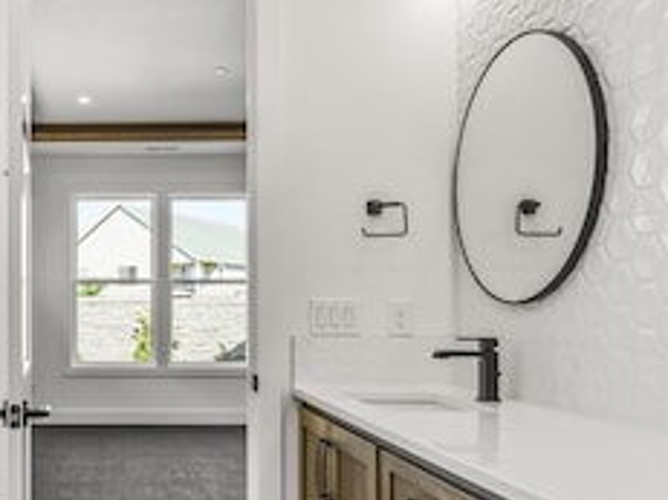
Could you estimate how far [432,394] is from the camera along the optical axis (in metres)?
2.60

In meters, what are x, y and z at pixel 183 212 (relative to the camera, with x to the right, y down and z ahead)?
(-1.49, -0.36, 7.86)

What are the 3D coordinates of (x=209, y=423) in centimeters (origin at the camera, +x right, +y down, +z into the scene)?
(-122, 169, 771)

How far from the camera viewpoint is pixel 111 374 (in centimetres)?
754

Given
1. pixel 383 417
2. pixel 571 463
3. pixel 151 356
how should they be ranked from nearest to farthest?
pixel 571 463 < pixel 383 417 < pixel 151 356

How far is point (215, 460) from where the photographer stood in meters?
6.04

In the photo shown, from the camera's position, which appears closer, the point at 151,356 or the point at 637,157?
the point at 637,157

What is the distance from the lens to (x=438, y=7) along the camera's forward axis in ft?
9.64

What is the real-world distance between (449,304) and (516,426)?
950 mm

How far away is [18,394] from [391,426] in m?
0.85

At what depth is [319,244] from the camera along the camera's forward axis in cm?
278

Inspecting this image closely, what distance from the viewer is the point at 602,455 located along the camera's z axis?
1578 mm

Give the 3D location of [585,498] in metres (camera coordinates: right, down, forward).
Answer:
(0.33, 0.35, 1.20)

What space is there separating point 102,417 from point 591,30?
6.37 m

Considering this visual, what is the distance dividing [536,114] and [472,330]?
704mm

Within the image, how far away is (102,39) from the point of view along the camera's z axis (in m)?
4.96

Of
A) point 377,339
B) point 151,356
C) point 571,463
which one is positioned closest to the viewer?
point 571,463

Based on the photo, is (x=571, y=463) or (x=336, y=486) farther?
(x=336, y=486)

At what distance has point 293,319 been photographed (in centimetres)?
273

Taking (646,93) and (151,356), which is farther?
(151,356)

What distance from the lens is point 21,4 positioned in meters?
1.80

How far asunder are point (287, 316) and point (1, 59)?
1284 millimetres

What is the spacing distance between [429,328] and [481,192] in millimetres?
475
